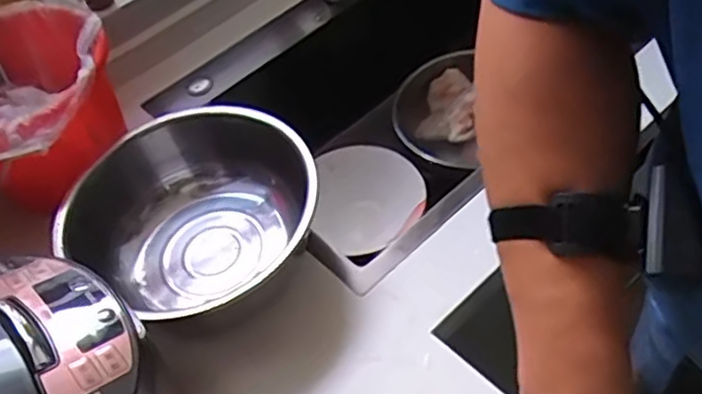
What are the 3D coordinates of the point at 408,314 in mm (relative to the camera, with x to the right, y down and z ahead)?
(57, 118, 674)

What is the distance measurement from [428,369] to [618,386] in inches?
10.79

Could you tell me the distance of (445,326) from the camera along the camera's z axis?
670 millimetres

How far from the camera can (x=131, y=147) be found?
747 millimetres

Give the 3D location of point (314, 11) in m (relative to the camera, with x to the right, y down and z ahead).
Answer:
(-0.059, -0.296, 1.073)

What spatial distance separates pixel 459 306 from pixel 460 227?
9.5 cm

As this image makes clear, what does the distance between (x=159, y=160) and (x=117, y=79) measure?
0.852ft

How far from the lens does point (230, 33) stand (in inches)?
40.55

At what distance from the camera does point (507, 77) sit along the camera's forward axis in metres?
0.393

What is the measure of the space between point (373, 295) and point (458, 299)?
8.6 cm

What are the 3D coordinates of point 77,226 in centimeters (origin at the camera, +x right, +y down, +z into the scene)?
(-28.6, 3.1, 70.7)

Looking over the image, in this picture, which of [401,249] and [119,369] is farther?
[401,249]

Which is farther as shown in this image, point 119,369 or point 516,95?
point 119,369

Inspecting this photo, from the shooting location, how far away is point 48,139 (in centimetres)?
68.3

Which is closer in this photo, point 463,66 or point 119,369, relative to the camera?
point 119,369

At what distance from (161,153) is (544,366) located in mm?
527

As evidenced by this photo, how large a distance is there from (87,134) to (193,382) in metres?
0.321

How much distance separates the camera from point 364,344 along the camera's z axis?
65.1 centimetres

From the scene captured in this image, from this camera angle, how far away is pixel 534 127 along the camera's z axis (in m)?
0.391

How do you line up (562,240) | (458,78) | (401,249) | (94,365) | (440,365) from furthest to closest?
(458,78) > (401,249) > (440,365) > (94,365) > (562,240)

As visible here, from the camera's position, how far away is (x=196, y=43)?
3.486 ft

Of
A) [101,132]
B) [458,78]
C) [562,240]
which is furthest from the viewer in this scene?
[458,78]

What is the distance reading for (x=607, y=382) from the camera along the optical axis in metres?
0.373
